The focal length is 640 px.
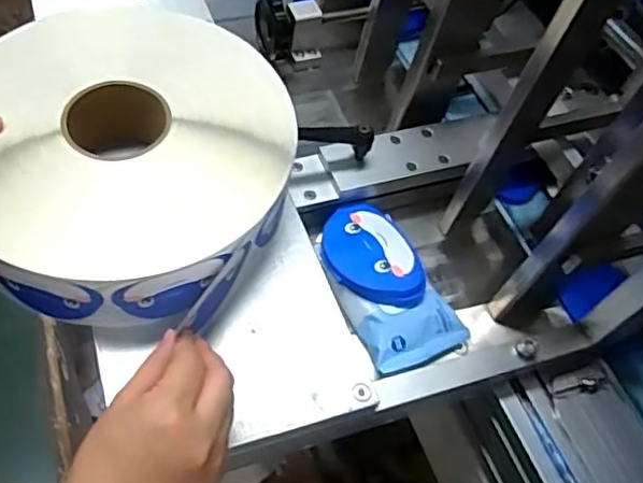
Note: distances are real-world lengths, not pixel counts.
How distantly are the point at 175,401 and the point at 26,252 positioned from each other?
0.475ft

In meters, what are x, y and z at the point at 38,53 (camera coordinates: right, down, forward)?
(-0.233, -0.154, 0.484)

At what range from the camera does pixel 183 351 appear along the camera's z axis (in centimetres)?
38.7

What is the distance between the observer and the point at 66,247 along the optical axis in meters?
0.41

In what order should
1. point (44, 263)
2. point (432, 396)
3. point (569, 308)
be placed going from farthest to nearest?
1. point (569, 308)
2. point (432, 396)
3. point (44, 263)

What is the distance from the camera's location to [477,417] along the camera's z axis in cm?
56.8

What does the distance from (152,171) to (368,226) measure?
0.655 ft

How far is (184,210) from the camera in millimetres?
431

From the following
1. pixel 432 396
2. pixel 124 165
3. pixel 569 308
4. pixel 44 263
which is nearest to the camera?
pixel 44 263

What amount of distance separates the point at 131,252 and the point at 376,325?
209 millimetres

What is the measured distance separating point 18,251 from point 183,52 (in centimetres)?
20.9

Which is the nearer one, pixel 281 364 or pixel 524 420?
pixel 281 364

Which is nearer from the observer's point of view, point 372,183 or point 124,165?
point 124,165

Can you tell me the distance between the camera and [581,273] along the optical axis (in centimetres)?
54.4

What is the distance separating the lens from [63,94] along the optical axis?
0.46 meters

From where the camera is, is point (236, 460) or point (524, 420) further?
point (524, 420)

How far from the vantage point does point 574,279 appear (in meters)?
0.55

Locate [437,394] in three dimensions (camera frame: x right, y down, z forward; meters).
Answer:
(0.079, 0.108, 0.496)

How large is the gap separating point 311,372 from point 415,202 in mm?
220

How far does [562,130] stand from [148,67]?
1.121 feet

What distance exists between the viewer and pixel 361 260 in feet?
1.75

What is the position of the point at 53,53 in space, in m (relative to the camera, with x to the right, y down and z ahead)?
(-0.220, -0.154, 0.484)

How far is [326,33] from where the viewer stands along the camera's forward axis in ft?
2.31
